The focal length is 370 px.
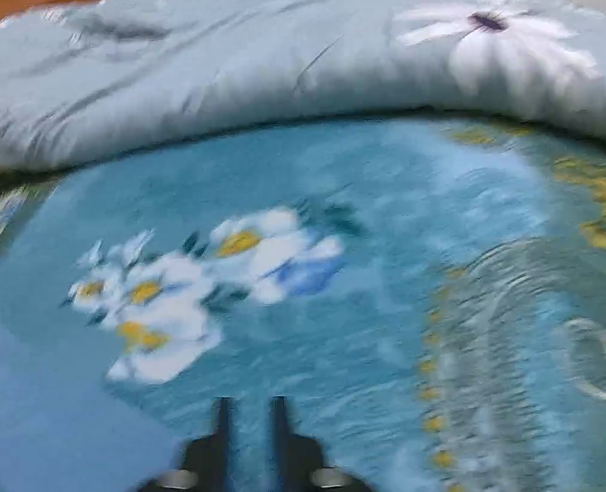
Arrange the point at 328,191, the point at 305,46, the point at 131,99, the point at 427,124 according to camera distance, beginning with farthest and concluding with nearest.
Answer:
the point at 131,99 > the point at 305,46 > the point at 427,124 > the point at 328,191

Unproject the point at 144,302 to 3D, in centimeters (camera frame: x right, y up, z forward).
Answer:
(-10.7, -3.6, 23.0)

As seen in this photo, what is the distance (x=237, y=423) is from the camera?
15.5 centimetres

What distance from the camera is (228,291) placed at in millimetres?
217

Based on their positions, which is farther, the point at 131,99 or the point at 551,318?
the point at 131,99

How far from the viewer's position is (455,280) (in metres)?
0.18

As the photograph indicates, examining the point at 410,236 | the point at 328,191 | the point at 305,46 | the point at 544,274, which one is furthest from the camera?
the point at 305,46

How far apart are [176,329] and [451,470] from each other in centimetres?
16.9

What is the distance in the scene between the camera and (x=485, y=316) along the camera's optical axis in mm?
165

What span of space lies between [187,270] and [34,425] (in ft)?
0.51

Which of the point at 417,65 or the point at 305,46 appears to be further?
the point at 305,46

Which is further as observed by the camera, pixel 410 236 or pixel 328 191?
pixel 328 191

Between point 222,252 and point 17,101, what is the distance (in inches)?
21.42

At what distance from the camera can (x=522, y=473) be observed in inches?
4.31

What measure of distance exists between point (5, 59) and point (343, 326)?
0.79 metres

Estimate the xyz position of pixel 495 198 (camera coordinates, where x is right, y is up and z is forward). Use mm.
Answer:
(128, 37, 220)

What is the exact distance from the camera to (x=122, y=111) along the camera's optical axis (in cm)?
39.5

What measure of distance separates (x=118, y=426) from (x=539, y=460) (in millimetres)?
213

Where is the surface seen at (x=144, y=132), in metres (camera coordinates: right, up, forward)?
(-0.175, 0.138, 0.383)

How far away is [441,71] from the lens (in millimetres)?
268

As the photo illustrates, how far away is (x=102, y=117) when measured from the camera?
1.334ft

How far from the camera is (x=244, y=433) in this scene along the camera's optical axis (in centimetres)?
15.1

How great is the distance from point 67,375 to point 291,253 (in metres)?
0.17
